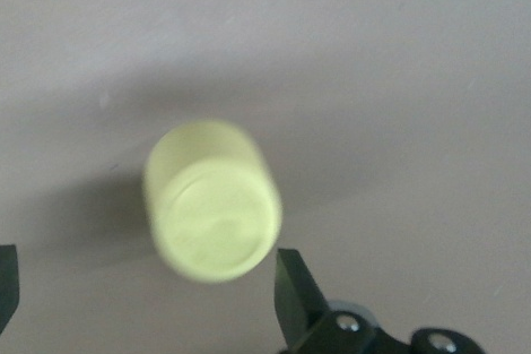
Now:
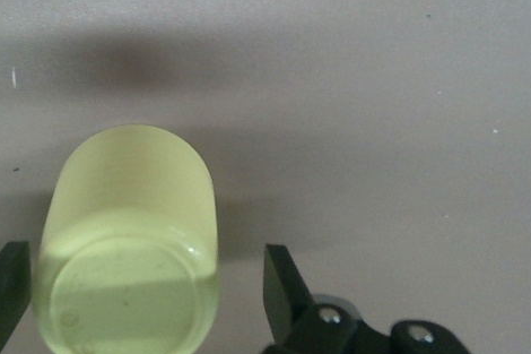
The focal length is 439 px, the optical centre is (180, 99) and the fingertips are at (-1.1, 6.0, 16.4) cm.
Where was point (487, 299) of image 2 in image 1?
[492, 226]
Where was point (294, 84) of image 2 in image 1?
[310, 77]
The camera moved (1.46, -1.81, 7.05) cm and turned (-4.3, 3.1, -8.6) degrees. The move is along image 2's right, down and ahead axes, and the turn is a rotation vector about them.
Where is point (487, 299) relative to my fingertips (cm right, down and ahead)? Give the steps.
In image 1: (492, 226)
Lens distortion: small
Corrected for the turn = (492, 226) rotated by (4.3, -3.1, 8.6) degrees = (433, 228)
Shift in y = 228 - 299 = -71 px
Pixels from centre = 228 - 99 = 129 px
Depth = (focal length * move down - pixels from centre * move ahead) / shift = (439 * (-1.81) - 129 * 7.05) / (-71) = (-794.59 - 909.45) / (-71) = -1704.04 / (-71) = 24.0 cm
Right of the camera: about 17.1 cm
Down from the camera: about 11.0 cm
Offset = (right, down, depth) - fingertips = (17.1, 11.0, 24.0) - (-1.1, 6.0, 16.4) = (18.2, 5.0, 7.6) cm
Would closing now pinch that exact spot? no
